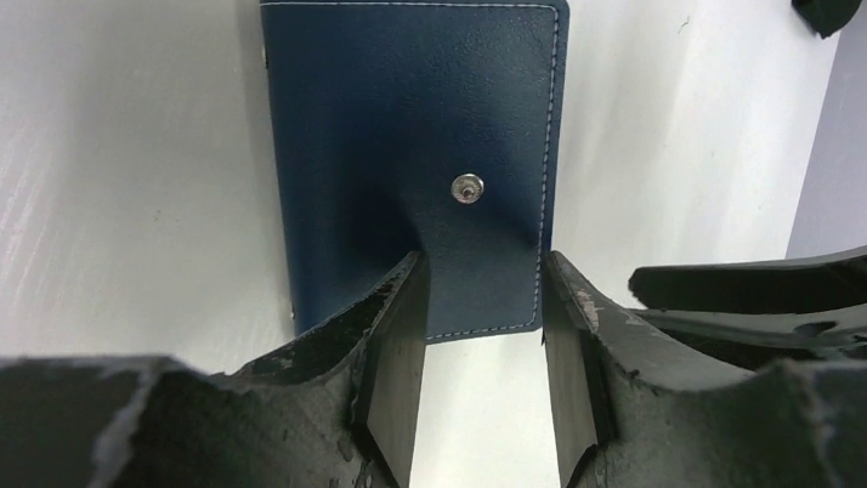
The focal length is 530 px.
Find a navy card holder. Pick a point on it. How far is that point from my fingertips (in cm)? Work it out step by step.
Where the fingertips would meet: pixel (484, 264), depth ≈ 14.9 cm
Navy card holder: pixel (417, 74), depth ≈ 12.8 cm
Ahead = object depth − fingertip depth = 12.8 − 14.9 = -2.1 cm
Right of the fingertips ≈ -1.6 cm
Down from the fingertips ≈ -4.9 cm
Distance = √(ahead² + right² + down²) = √((-2.1)² + (-1.6)² + (-4.9)²) = 5.6 cm
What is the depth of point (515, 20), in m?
0.13
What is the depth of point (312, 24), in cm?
12.1
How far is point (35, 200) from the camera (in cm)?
11.2
